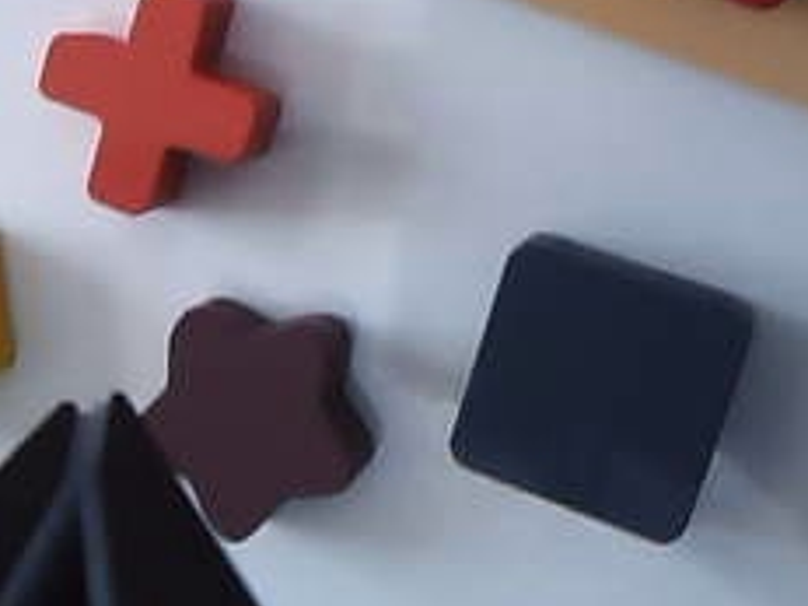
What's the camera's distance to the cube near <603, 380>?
Roughly 0.207 meters from the viewpoint.

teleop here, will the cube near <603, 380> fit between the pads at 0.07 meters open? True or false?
true

